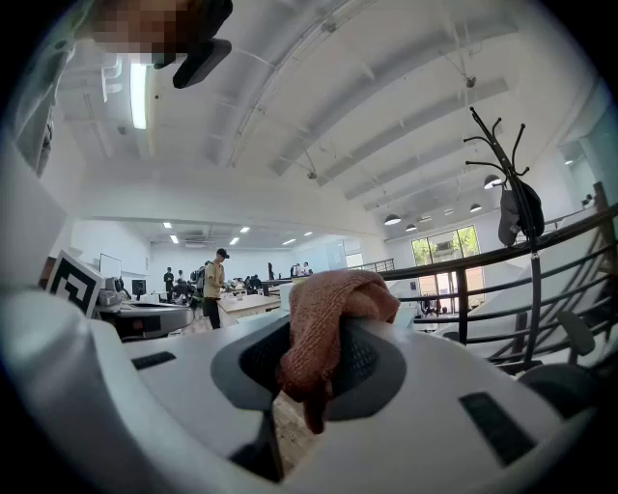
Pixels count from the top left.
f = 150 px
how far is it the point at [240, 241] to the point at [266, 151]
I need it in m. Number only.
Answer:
4.08
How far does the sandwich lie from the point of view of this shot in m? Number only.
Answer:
Not visible
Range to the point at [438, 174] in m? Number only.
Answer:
3.46
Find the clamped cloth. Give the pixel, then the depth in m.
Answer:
[332, 303], 0.08 m
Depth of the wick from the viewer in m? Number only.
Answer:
Wick not found
